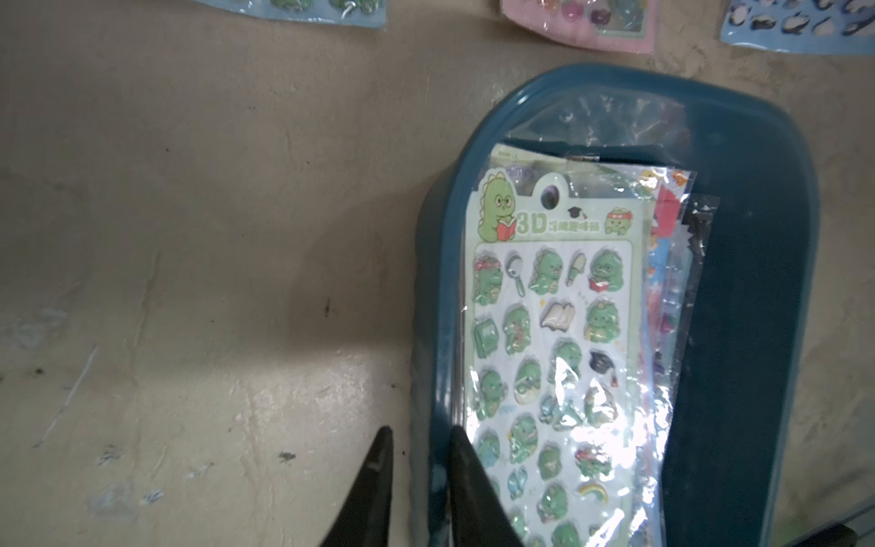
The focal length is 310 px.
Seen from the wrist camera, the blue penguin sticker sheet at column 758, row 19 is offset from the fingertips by 8.2 inches to the right.
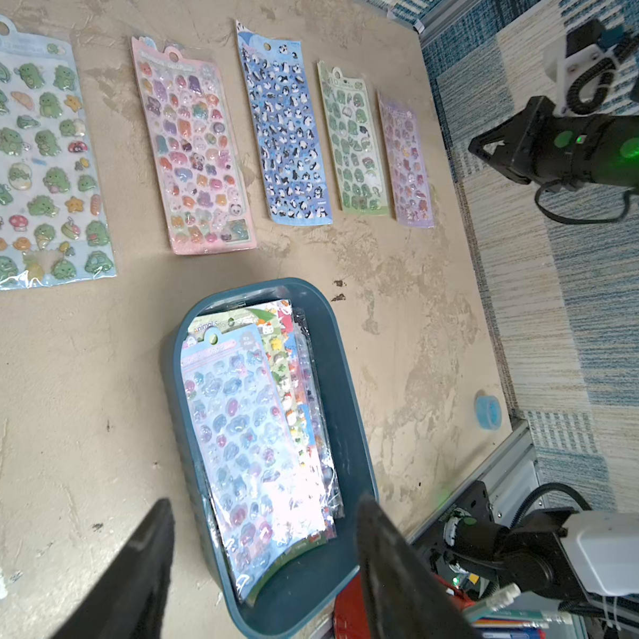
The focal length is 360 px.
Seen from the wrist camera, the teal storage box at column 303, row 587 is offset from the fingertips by 1.2 inches to the right.
